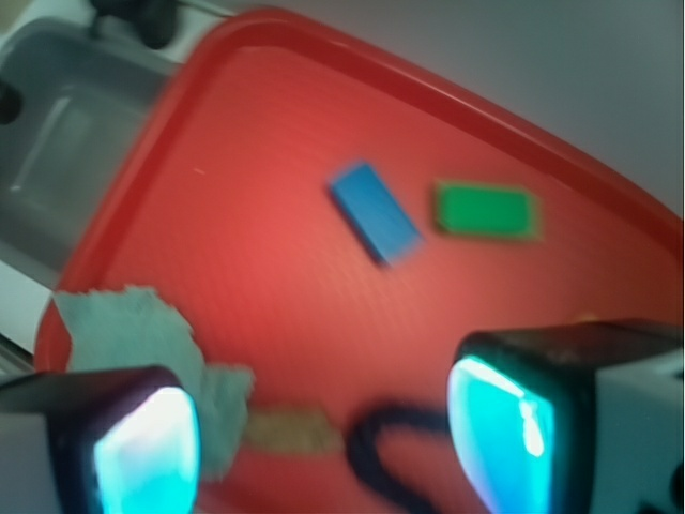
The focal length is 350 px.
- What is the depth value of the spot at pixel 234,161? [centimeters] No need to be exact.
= 23
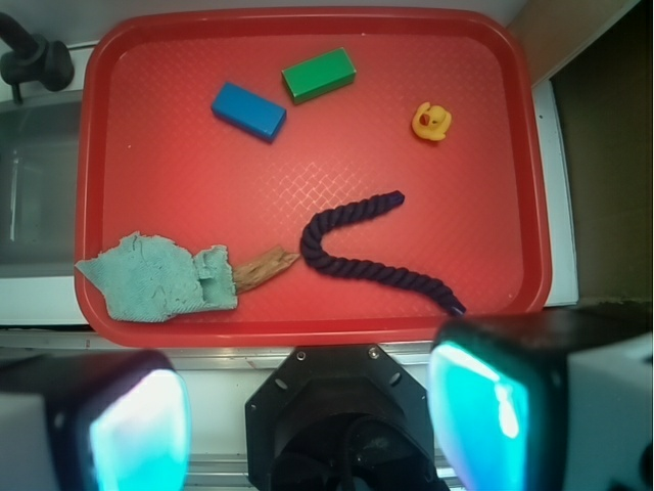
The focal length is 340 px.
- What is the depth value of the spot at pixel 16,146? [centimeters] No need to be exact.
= 31
